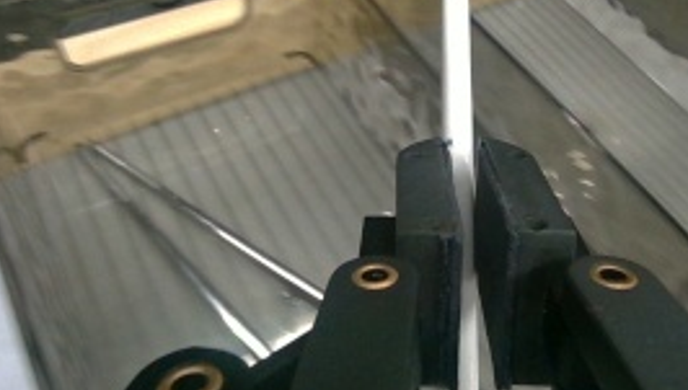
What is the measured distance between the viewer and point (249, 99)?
291mm

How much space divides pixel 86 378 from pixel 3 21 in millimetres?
136

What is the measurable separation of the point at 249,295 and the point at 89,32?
0.424 feet

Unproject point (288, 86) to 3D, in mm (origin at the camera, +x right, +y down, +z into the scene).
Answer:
(-29, -58, 298)

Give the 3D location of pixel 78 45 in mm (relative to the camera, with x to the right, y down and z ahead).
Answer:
(-111, -64, 245)

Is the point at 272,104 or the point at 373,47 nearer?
the point at 373,47

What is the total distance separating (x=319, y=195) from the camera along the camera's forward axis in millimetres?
265

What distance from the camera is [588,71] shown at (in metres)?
0.332

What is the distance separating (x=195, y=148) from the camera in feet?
0.899

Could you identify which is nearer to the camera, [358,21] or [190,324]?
[190,324]

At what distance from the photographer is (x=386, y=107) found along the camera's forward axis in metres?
0.260

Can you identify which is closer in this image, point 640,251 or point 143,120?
point 640,251

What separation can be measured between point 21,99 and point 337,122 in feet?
0.455

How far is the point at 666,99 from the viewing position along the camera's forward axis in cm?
32.3

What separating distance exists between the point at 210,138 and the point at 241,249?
0.205ft

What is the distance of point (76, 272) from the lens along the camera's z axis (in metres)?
0.237

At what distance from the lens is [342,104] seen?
295mm
